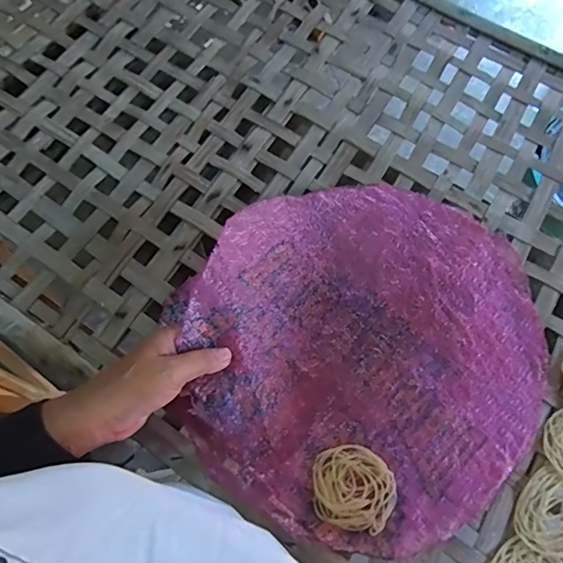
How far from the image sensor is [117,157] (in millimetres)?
553

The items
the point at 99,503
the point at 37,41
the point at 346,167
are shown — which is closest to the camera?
the point at 99,503

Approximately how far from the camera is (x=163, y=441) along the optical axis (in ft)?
1.410

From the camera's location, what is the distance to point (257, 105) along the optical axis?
0.564m

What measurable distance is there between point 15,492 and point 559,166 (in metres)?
0.572

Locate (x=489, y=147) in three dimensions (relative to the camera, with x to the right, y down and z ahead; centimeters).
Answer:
(24.0, -15.3, 52.2)

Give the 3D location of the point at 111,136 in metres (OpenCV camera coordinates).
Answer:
(-0.192, -0.167, 0.572)

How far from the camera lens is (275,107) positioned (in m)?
0.559

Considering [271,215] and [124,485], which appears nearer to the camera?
[124,485]

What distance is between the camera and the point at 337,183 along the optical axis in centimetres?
52.5

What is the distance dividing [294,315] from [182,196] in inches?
7.41

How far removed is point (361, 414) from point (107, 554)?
0.761 ft

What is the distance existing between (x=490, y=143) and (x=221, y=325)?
368 millimetres

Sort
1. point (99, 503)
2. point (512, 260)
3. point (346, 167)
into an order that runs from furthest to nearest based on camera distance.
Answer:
point (346, 167) > point (512, 260) > point (99, 503)

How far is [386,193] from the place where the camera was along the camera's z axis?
0.507 m

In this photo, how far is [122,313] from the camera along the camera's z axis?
0.481m

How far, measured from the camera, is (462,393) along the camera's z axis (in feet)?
1.401

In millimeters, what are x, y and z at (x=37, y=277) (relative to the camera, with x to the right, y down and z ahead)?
(-242, -4, 504)

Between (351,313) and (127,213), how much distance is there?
0.261 metres

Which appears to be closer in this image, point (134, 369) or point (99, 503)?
point (99, 503)

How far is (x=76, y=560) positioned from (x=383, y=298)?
32.1 centimetres

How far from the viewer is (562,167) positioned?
50.3 centimetres

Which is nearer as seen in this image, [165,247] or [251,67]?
[165,247]
